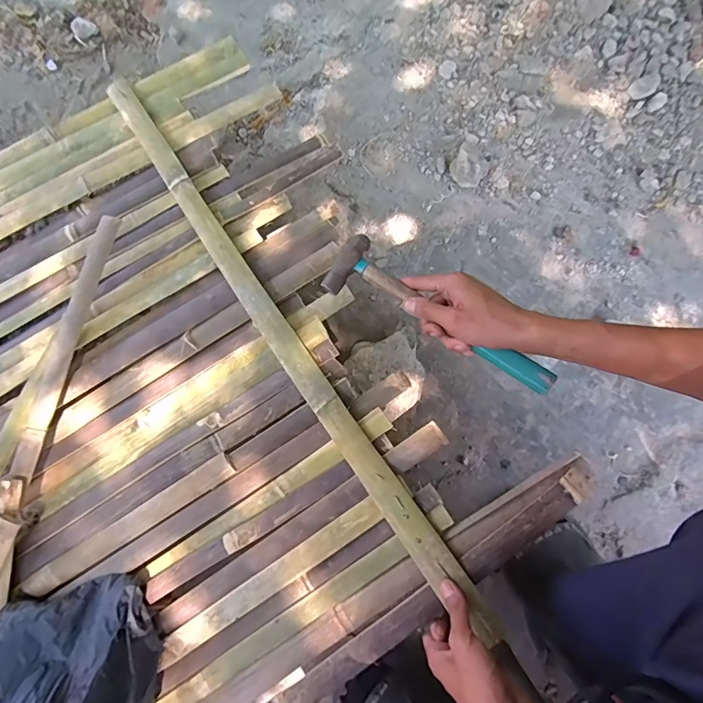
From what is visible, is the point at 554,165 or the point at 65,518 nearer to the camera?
the point at 65,518

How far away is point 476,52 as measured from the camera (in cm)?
82.0

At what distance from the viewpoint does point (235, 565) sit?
0.518 m

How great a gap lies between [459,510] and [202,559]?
1.155 feet

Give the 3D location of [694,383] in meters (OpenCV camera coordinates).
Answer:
(0.322, 0.030, 0.414)

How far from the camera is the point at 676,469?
0.676 meters

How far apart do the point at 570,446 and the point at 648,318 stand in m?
0.260

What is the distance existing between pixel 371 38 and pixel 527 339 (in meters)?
0.730

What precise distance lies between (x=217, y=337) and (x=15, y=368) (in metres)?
0.274

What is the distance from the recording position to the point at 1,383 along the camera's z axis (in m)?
0.584

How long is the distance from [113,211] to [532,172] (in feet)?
2.277

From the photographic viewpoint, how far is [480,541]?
1.644 feet

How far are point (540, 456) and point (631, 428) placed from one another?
0.527 ft

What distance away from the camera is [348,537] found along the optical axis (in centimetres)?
51.3

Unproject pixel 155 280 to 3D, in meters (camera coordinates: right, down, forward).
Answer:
(-0.276, -0.099, 0.621)

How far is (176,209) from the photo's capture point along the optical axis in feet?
2.092

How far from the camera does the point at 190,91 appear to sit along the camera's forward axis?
0.739m

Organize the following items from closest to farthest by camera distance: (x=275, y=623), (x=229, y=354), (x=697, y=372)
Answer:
(x=697, y=372) → (x=275, y=623) → (x=229, y=354)

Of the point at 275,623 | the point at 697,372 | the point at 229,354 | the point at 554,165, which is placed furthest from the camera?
the point at 554,165

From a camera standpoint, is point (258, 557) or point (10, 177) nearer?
point (258, 557)

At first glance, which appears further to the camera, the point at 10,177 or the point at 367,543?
the point at 10,177

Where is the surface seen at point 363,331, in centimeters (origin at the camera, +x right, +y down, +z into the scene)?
(1.9, -3.2, 70.1)

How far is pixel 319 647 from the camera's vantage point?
0.487 meters
